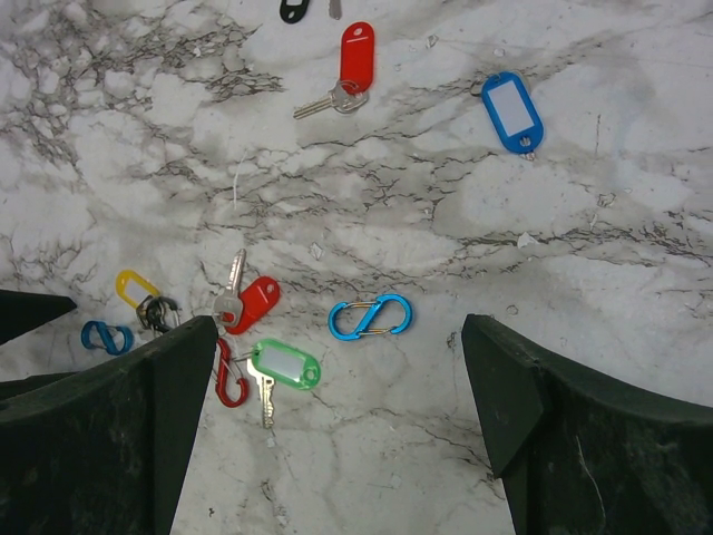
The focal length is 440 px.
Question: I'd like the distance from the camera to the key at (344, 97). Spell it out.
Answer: Eleven inches

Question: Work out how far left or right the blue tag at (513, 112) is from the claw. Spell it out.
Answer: Four inches to the right

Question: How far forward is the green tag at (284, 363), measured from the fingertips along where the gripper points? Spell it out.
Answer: Two inches

